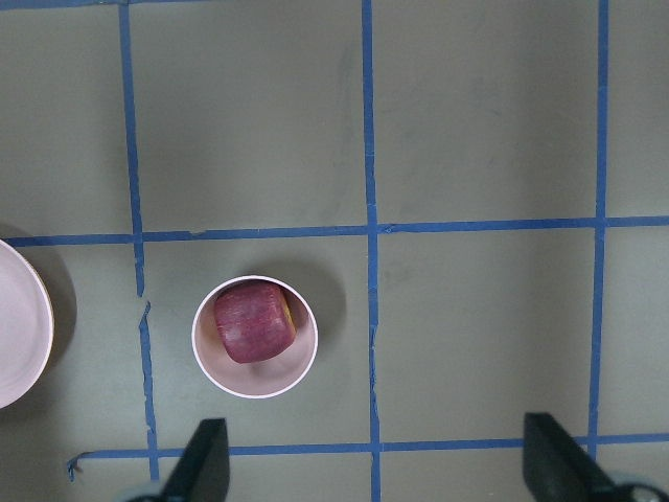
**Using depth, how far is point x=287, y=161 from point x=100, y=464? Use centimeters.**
39.1 centimeters

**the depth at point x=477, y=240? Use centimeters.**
50.3 centimeters

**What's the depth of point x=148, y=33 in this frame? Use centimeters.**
48.2 centimeters

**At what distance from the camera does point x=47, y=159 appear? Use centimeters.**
49.6 centimeters

